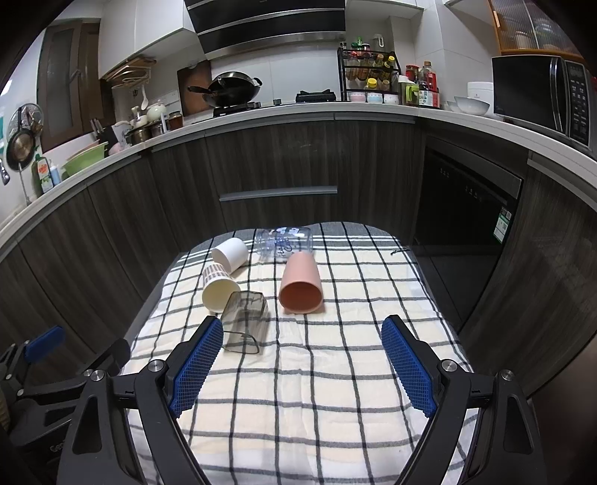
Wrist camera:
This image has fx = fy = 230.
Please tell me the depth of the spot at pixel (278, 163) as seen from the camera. 98.3 cm.
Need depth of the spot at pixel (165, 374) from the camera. Approximately 6.8 cm.
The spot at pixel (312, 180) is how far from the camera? Roughly 101.9 cm.
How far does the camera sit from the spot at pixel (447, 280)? It's about 75.9 cm away.
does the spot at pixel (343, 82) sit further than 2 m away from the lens No.
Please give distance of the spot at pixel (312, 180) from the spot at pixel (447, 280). Around 72.7 cm.
